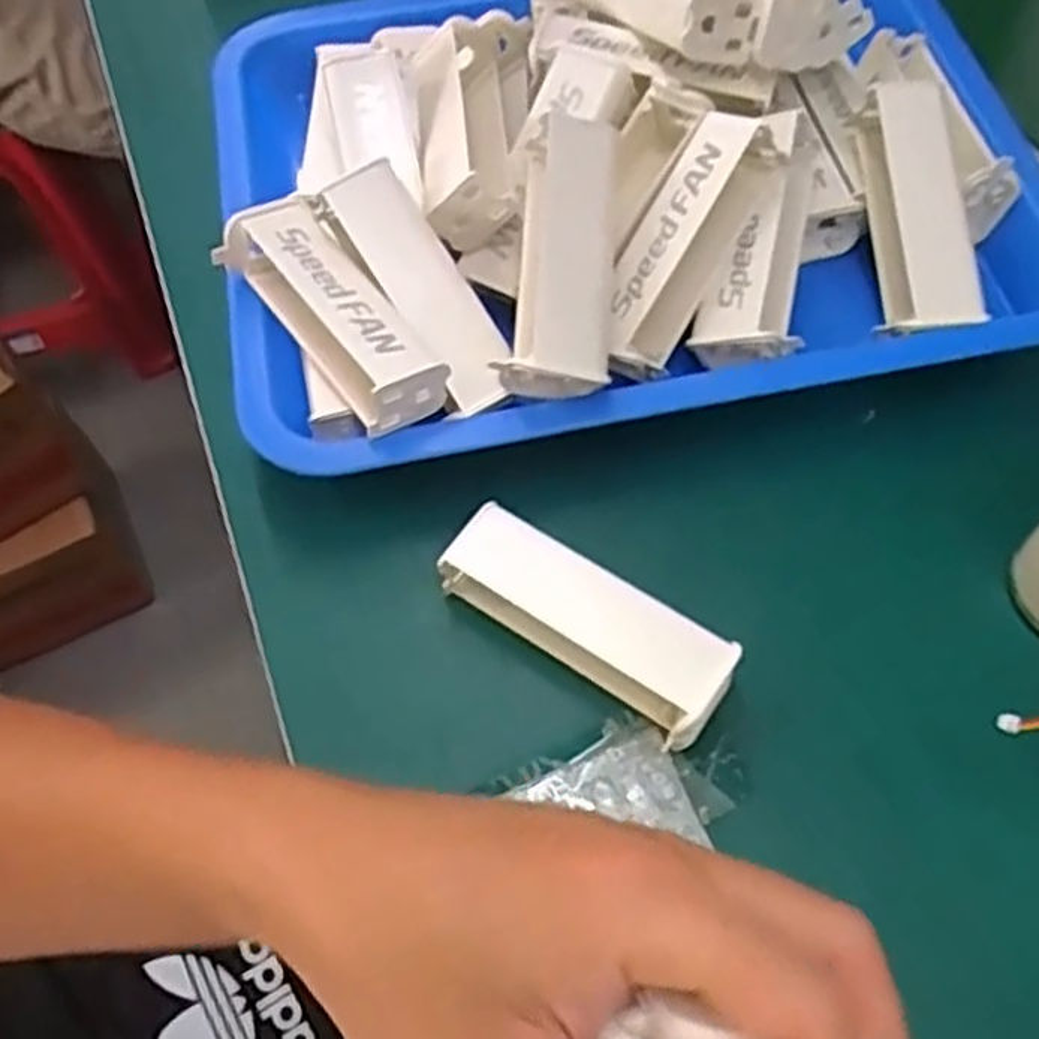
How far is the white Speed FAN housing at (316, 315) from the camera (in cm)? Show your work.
Endpoints: (244, 210), (428, 416)
Actual span ≈ 10.4 cm
Span in pixels = sqrt((428 - 244)^2 + (416 - 210)^2) = 276 px
Focal length ≈ 1010 px
Distance from the camera = focal length * actual span / span in pixels = 1010 * 10.4 / 276 = 38.1 cm
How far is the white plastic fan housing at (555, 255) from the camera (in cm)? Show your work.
Endpoints: (559, 111), (552, 398)
Actual span ≈ 10.7 cm
Span in pixels = sqrt((559 - 552)^2 + (398 - 111)^2) = 287 px
Distance from the camera = focal length * actual span / span in pixels = 1010 * 10.7 / 287 = 37.7 cm
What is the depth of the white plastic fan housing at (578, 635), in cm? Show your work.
Endpoints: (460, 531), (719, 703)
Actual span ≈ 10.7 cm
Span in pixels = sqrt((719 - 460)^2 + (703 - 531)^2) = 311 px
Distance from the camera = focal length * actual span / span in pixels = 1010 * 10.7 / 311 = 34.7 cm
